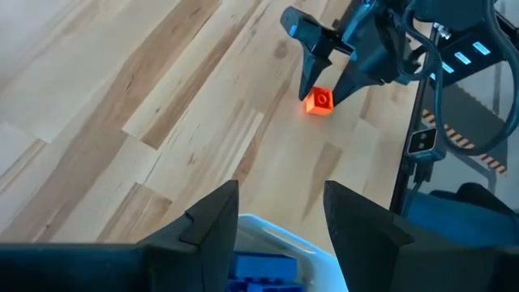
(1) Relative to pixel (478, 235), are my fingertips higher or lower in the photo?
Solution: Higher.
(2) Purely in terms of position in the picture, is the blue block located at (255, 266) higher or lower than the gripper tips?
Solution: Lower.
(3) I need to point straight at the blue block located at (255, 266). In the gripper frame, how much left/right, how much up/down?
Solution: Left 1.7 centimeters, down 14.4 centimeters.
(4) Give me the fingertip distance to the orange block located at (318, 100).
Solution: 27.6 centimeters.
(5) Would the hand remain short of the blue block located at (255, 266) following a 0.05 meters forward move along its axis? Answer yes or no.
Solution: Yes.
